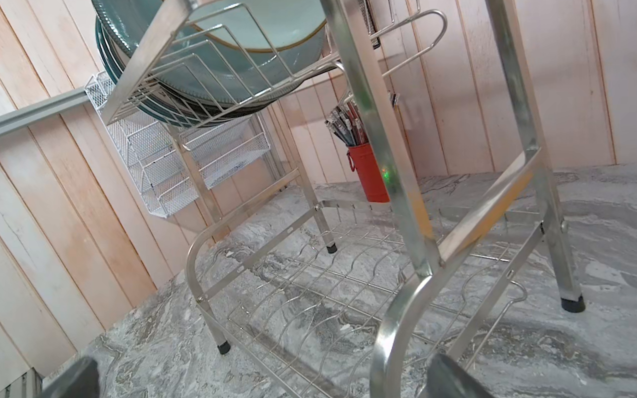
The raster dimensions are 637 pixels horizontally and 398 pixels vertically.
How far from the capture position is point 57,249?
2.089 ft

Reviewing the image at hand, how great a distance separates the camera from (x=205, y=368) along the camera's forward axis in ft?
1.445

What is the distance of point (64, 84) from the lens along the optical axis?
63.4cm

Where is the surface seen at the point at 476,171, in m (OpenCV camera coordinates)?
(0.276, -0.048, 0.665)

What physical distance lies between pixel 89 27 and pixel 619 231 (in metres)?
0.949

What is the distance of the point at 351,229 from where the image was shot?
62.7 centimetres

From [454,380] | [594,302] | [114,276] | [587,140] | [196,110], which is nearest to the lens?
[454,380]

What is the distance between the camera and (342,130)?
64.5cm

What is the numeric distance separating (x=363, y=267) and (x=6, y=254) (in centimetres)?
68.3

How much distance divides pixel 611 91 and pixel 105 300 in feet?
3.129

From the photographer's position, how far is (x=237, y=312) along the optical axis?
524mm

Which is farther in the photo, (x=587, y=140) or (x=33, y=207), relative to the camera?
(x=33, y=207)

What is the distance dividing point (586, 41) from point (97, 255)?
0.922m

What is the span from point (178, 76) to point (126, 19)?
51 millimetres

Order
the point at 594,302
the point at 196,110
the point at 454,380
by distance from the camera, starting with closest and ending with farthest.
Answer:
the point at 454,380, the point at 196,110, the point at 594,302

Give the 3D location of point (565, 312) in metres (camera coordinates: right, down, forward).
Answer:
(0.217, 0.094, 0.350)

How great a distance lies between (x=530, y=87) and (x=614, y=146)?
1.146ft

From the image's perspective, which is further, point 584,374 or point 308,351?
point 308,351

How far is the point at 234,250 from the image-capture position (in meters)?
0.739

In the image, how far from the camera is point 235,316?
1.701 ft

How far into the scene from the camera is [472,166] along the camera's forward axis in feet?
2.187

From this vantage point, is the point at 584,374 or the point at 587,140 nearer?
the point at 584,374

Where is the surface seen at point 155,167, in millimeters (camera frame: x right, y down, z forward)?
(-361, -65, 686)
